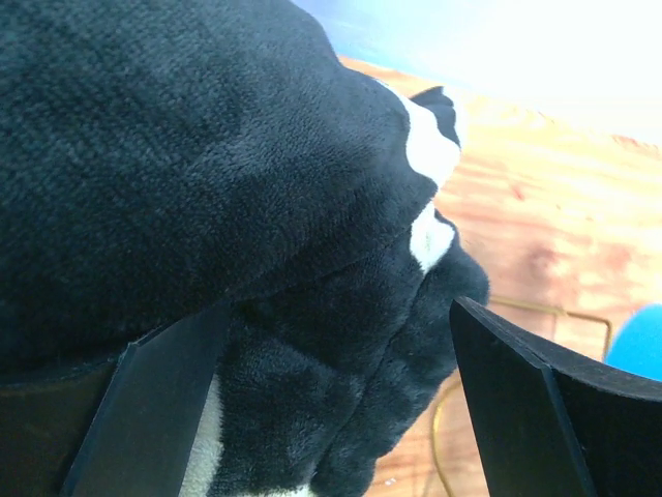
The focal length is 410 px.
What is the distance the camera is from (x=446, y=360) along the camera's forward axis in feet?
0.605

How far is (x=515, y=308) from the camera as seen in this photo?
1.280 ft

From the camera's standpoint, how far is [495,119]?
386mm

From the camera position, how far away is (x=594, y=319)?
431 millimetres

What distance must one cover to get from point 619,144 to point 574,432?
0.496 metres

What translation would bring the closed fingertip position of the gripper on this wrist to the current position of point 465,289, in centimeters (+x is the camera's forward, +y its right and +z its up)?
(4.8, 6.4, 0.0)

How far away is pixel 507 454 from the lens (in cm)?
9.8

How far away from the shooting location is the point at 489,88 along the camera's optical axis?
0.376 meters

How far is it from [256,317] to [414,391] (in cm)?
8.1

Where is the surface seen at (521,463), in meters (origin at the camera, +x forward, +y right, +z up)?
(0.089, 0.041, -0.047)

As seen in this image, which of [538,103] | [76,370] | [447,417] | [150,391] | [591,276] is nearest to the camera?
[76,370]

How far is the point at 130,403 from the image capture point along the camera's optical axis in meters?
0.085

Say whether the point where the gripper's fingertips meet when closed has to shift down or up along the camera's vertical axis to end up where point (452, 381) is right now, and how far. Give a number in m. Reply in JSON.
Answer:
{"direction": "down", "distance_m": 0.098}

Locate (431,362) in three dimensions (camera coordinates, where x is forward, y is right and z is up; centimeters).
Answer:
(18.3, 4.3, -5.0)

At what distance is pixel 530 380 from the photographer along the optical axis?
0.284ft

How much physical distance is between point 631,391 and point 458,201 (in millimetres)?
316

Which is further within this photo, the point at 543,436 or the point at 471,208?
the point at 471,208

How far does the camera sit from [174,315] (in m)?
0.108

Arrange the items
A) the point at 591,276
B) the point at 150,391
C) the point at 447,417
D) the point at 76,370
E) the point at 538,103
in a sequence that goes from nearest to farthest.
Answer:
the point at 76,370 → the point at 150,391 → the point at 447,417 → the point at 538,103 → the point at 591,276

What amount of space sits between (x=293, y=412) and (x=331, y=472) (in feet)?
0.132

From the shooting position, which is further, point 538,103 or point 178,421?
point 538,103

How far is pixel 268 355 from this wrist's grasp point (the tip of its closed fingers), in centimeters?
3.5

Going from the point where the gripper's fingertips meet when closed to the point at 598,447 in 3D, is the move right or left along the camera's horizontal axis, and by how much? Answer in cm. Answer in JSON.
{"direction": "right", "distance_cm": 4.3}

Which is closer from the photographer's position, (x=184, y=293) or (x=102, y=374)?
(x=102, y=374)

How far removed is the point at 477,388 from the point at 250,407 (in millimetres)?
86

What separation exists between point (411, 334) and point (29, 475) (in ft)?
0.473

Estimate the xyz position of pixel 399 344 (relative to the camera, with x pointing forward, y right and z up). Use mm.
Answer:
(181, 28, -41)
